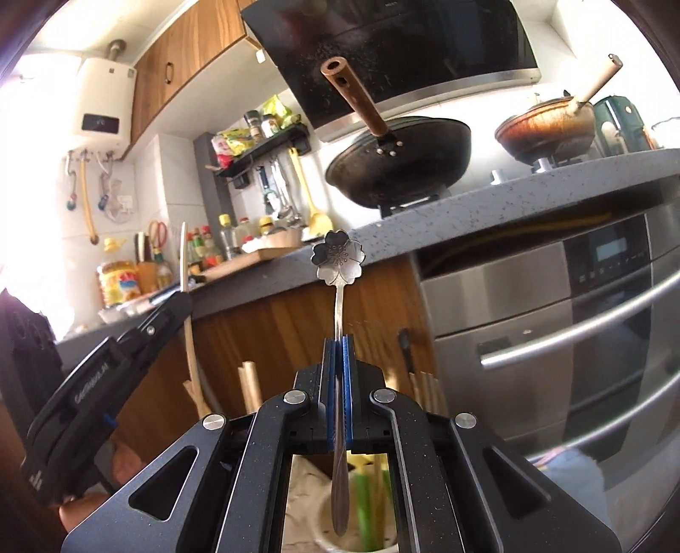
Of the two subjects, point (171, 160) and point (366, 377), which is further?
point (171, 160)

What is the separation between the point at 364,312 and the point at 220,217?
698 mm

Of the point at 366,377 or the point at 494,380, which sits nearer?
the point at 366,377

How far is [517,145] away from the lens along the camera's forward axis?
1.527 feet

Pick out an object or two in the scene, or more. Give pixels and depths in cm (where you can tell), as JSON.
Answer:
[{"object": "flower-shaped bowl", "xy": [338, 256], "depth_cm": 13.2}, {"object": "wooden spoon", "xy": [190, 346]}, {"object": "cream holder", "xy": [327, 534]}]

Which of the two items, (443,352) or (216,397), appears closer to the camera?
(443,352)

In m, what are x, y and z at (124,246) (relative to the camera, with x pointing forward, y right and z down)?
(0.740, -0.824, -0.134)

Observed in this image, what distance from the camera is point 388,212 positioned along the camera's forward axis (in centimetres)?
55.1

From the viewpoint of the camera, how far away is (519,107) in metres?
0.615

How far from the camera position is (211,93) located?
2.362ft

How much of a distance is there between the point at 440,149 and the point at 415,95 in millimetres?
450

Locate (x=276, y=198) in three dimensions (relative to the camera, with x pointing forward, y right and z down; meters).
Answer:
(0.928, -0.238, -0.310)

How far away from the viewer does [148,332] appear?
122mm

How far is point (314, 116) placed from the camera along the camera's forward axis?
2.535ft

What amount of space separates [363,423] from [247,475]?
39 millimetres

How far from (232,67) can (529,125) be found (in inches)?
36.35

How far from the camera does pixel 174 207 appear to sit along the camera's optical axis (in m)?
0.860

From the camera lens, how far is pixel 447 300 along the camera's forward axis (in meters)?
0.303
